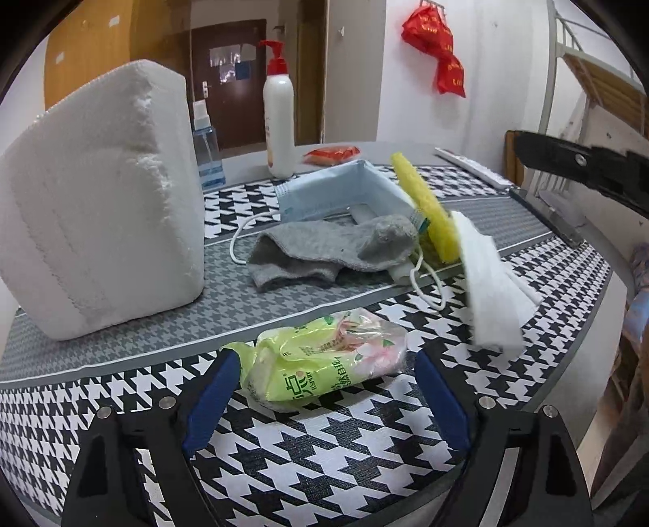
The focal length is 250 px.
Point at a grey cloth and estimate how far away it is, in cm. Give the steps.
Location: (300, 249)
Edge pixels: (250, 257), (415, 244)
Apparent size = sqrt((415 - 250)^2 + (257 - 244)^2) = 166 px
Real size: about 11.8 cm
Depth = focal length * real size / apparent size = 250 * 11.8 / 166 = 17.8 cm
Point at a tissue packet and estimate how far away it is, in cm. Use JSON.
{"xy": [319, 357], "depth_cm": 10.2}
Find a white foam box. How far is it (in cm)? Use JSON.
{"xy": [127, 204], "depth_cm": 9.6}
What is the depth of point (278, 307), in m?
0.16
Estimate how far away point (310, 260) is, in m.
0.17
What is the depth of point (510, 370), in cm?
12.6
